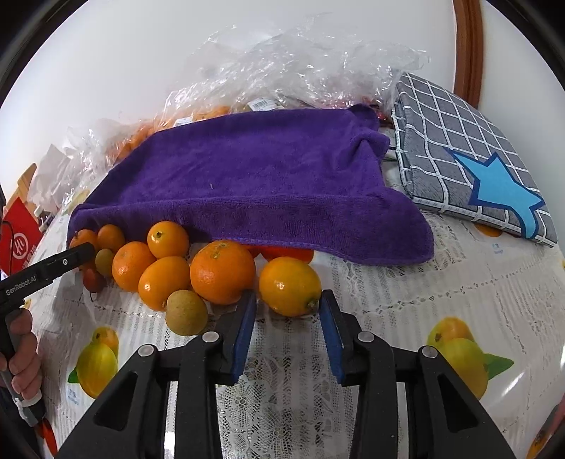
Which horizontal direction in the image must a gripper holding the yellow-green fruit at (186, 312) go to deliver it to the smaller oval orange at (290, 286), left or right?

Right.

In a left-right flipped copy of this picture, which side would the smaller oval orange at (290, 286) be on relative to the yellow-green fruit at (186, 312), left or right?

Left.

